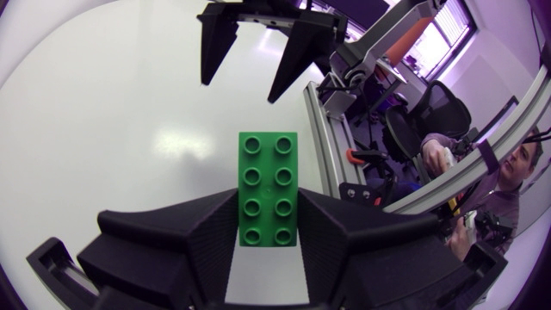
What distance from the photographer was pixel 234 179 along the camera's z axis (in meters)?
0.274

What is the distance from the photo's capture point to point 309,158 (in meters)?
0.357

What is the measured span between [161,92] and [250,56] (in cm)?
27.5

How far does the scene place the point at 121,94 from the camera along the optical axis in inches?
10.63

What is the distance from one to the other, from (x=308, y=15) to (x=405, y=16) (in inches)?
10.02

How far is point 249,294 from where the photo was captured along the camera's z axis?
18.5cm

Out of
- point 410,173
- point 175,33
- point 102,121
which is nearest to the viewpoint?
point 102,121

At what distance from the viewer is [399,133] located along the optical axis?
1.147 meters

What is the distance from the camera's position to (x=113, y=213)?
41 mm

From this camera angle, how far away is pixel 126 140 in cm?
23.3

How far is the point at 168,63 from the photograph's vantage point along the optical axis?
359 millimetres

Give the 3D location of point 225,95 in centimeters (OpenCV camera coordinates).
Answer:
(-8.0, -8.7, 36.8)

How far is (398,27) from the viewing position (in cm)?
24.9

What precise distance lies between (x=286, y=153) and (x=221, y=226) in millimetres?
50

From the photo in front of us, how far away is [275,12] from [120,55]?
372 millimetres

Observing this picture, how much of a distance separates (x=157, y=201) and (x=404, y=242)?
25.0 centimetres

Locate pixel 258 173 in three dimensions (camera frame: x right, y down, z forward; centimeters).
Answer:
(-0.4, 1.7, 10.0)

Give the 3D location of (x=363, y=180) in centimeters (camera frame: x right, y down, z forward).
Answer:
(18.4, 7.6, 33.1)

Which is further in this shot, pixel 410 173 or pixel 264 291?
pixel 410 173

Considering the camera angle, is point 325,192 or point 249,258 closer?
point 249,258

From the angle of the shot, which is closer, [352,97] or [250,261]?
[250,261]

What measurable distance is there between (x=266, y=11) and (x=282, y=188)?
0.167 meters

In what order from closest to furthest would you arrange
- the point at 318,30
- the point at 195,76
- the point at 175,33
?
the point at 318,30 < the point at 195,76 < the point at 175,33
